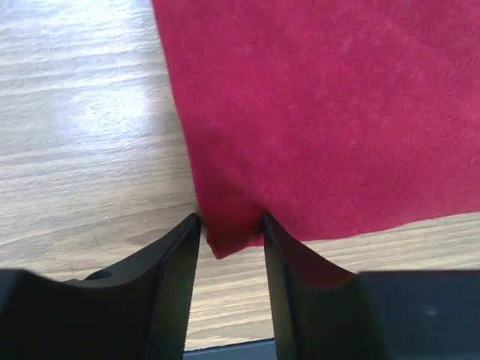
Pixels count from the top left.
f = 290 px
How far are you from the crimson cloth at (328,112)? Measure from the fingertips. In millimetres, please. 70
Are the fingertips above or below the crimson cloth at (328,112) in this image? below
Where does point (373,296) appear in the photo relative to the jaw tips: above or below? below
